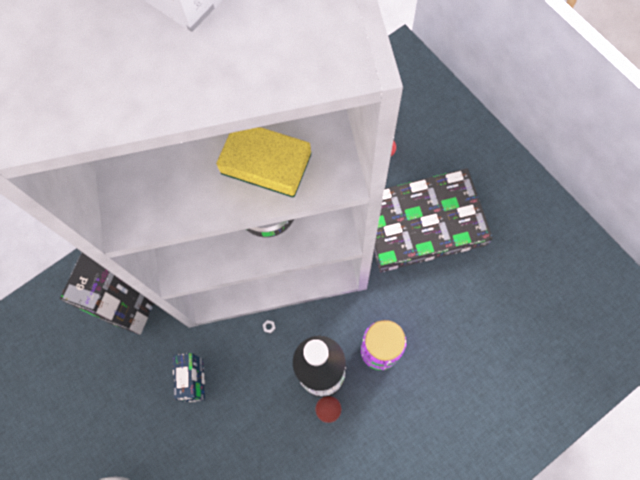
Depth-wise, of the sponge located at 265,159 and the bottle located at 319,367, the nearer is the sponge.
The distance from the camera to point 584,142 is 1.070 m.
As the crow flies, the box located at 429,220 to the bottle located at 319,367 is 0.398 m.
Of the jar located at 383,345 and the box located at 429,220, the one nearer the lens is the jar.
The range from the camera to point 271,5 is 0.486 m.
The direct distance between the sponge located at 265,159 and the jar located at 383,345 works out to 0.407 m.
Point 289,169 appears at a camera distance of 0.650 m.
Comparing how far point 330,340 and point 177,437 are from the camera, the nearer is point 330,340.
